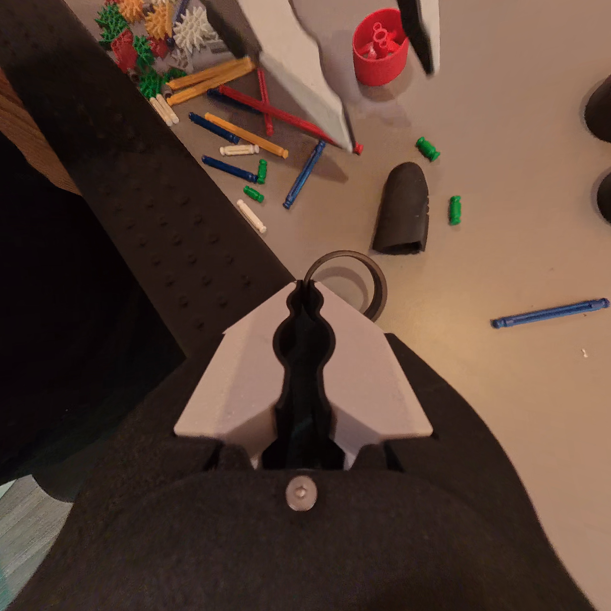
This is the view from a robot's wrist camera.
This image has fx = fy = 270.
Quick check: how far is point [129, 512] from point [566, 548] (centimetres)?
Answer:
22.0 centimetres
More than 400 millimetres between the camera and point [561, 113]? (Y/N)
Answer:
N
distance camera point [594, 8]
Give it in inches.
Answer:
6.6 inches
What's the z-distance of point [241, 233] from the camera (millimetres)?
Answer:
198 millimetres
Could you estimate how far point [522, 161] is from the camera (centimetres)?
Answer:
16.9 centimetres
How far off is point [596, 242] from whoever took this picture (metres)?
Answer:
0.155 metres
